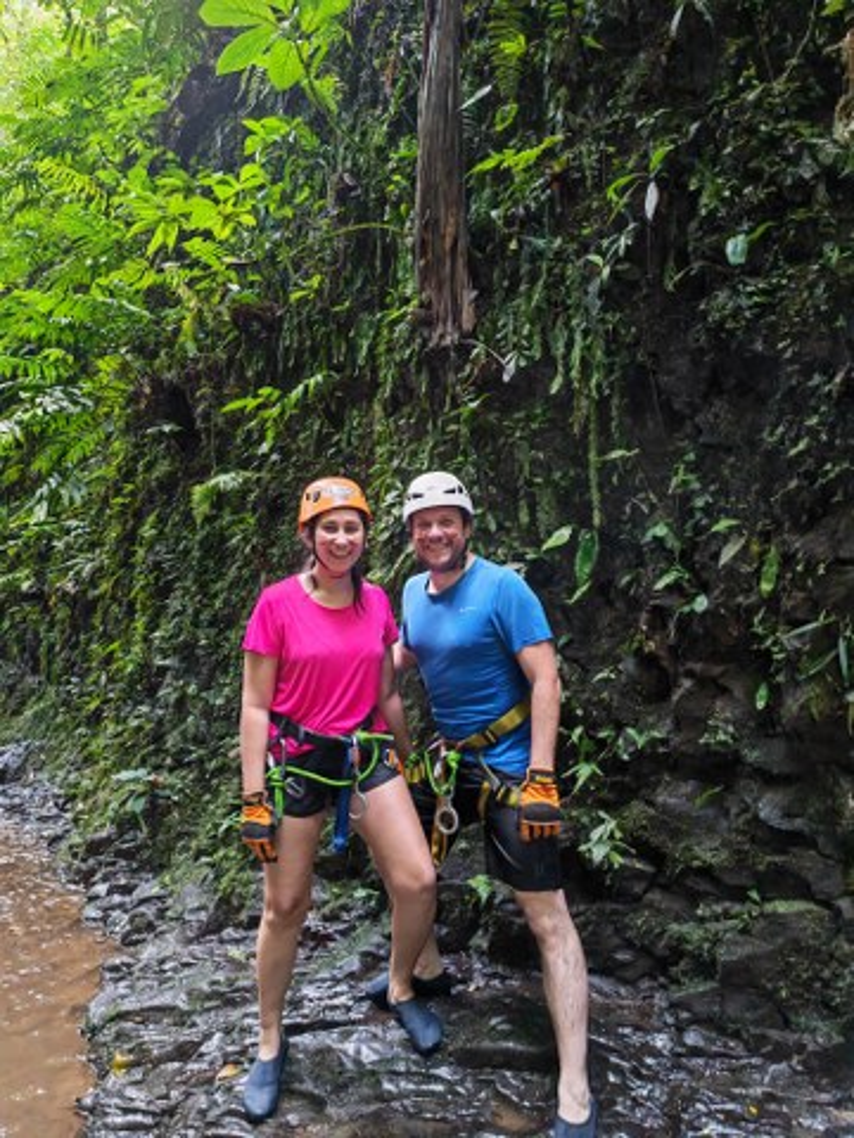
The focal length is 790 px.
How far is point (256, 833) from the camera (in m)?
2.183
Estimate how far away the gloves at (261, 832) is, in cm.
223.0
